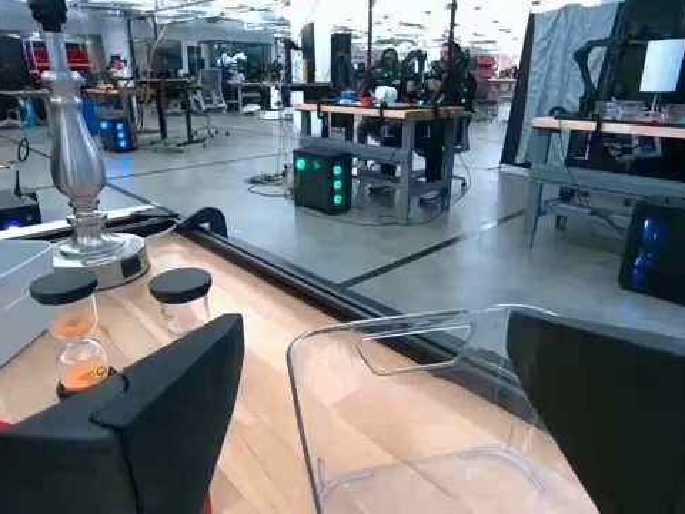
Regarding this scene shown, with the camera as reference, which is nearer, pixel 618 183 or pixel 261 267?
pixel 261 267

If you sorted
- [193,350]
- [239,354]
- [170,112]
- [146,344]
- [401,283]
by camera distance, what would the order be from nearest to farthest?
[193,350]
[239,354]
[146,344]
[401,283]
[170,112]

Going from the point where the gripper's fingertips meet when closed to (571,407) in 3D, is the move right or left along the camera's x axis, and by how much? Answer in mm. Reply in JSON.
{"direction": "right", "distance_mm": 32}

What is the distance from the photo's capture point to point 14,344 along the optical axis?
0.421m

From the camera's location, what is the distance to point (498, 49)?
17.427 feet

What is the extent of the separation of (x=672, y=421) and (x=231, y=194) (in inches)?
173.82

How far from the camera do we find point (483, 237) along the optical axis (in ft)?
10.741

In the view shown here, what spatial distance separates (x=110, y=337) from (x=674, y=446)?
0.486 metres

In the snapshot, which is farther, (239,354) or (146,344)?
(146,344)

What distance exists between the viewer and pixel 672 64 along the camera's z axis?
230.7 cm

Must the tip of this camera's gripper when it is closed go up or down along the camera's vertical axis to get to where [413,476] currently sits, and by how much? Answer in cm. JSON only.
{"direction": "down", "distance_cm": 12.4}

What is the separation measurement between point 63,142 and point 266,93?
5.264m

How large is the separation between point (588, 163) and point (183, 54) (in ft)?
13.825

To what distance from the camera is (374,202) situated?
159.34 inches

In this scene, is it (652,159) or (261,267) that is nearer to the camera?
(261,267)

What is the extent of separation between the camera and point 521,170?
532.0cm

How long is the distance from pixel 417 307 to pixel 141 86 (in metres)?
4.200

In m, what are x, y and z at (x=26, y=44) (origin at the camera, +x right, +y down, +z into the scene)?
(-2.844, -1.905, 4.101)

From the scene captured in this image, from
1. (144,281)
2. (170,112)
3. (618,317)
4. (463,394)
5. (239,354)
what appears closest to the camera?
(239,354)

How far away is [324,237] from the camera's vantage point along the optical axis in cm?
326.7

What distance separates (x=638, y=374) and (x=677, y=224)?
2724 mm

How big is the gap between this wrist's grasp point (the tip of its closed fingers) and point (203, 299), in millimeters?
277

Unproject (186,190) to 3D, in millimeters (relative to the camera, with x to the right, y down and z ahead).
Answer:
(-1477, -626, 4362)

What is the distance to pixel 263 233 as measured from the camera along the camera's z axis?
3367 millimetres

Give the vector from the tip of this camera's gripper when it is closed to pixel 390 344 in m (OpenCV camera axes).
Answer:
(0.036, 0.065, 0.335)

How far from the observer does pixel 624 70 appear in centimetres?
278.3

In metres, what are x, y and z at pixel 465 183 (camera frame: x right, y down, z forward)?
(1.207, -0.721, 4.570)
